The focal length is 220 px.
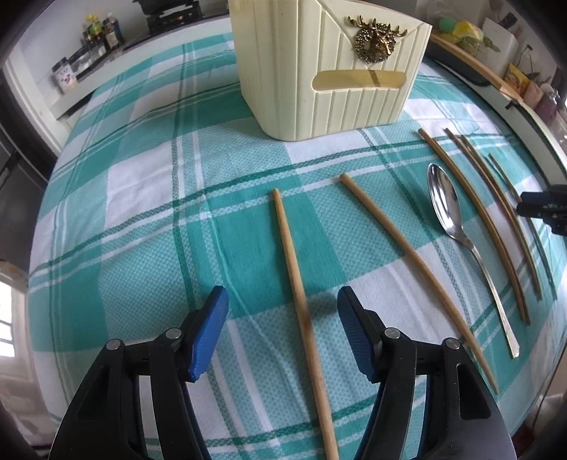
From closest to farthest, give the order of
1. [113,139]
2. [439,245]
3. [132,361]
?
[132,361] < [439,245] < [113,139]

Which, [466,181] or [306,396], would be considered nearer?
[306,396]

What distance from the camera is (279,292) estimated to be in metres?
0.128

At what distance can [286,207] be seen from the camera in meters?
0.152

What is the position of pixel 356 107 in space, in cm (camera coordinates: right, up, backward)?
(6.5, 11.1, -16.0)

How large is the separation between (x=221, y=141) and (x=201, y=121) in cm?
4.6

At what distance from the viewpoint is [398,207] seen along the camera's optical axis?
0.493 feet

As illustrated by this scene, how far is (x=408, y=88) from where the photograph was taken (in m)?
0.150

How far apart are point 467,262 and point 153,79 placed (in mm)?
516

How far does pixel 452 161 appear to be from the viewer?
0.169 m

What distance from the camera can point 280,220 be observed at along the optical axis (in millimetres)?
146

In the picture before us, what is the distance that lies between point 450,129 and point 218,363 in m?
0.349

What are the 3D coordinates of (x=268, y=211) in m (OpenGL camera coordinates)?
(-0.009, 0.016, -0.151)

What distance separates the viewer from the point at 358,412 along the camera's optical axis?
0.093 metres

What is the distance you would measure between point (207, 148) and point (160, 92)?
196 millimetres

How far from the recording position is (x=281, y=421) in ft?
0.306

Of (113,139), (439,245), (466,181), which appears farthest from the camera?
(113,139)

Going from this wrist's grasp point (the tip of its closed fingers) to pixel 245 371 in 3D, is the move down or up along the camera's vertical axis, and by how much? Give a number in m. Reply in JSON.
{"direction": "down", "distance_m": 0.044}

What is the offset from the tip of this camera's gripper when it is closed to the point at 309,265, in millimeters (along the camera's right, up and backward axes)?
(17, 15, -4)

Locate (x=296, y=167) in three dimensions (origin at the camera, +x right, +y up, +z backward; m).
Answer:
(0.012, 0.053, -0.167)

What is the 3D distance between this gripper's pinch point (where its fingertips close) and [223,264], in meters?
0.040

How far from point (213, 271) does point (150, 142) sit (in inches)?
6.54

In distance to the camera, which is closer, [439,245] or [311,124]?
[439,245]

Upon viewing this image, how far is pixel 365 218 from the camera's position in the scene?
5.77 inches

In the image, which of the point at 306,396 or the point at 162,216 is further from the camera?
the point at 162,216

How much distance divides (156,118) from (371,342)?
0.298 meters

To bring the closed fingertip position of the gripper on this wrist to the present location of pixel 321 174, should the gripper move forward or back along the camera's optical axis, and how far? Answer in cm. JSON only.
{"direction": "forward", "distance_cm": 3.3}
